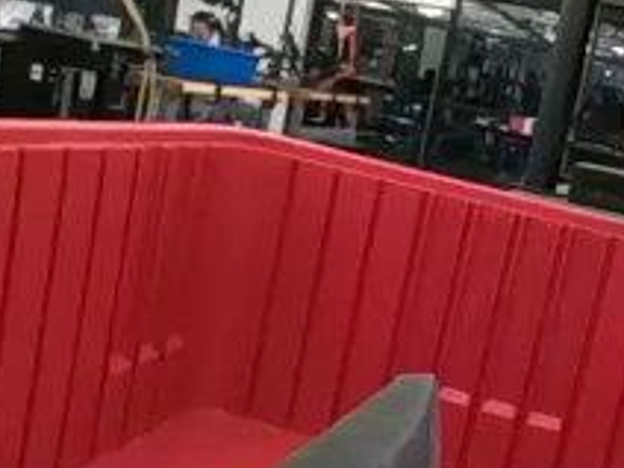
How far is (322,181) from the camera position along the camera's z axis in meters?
0.683

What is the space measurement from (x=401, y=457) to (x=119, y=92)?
4.607 metres

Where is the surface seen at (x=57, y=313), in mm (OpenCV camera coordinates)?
(-129, 42, 536)

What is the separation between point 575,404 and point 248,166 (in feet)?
0.914

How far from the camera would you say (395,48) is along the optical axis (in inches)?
240.05

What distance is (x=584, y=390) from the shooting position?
2.047ft

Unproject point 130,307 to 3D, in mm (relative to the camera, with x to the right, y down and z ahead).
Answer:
(-104, 44, 601)

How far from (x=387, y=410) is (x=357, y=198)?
1.911 feet

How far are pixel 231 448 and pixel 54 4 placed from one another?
3977 mm

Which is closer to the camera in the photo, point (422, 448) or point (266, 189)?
point (422, 448)

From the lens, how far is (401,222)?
0.664m

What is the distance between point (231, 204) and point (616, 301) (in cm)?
27.0

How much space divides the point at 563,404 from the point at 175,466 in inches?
9.99

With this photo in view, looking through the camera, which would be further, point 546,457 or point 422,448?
point 546,457

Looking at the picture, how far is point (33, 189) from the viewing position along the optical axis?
1.636ft

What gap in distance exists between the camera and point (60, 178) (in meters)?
0.516

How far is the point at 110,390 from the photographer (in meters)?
0.599

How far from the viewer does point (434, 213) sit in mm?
655

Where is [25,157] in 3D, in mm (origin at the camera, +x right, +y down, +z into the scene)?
(-132, -36, 487)

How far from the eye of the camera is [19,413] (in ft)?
1.720
